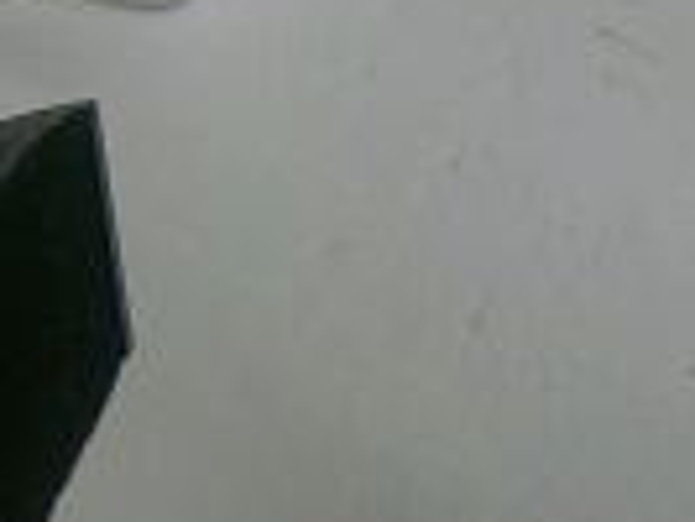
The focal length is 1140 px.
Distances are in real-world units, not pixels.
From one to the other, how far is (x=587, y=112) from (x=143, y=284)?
88 millimetres

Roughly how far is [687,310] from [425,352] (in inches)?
1.78

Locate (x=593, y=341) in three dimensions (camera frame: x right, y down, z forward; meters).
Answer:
(0.042, 0.014, 0.189)

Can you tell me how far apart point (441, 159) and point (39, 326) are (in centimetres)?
12.6

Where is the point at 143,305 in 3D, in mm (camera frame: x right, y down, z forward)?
(-35, 8, 203)

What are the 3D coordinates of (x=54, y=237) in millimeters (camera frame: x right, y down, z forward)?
(-24, -2, 99)

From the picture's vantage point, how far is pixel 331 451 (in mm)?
185

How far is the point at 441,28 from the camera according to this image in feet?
0.75

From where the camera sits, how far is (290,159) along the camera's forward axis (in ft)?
0.71

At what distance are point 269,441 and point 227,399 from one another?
0.035 ft

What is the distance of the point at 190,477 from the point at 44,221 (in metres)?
0.10

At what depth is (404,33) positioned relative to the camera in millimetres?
229

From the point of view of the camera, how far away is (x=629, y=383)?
0.604ft

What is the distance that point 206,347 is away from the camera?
197mm

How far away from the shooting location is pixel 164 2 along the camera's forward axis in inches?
9.30

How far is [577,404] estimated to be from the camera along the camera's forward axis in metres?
0.18

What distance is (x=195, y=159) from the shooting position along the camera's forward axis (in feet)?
0.72
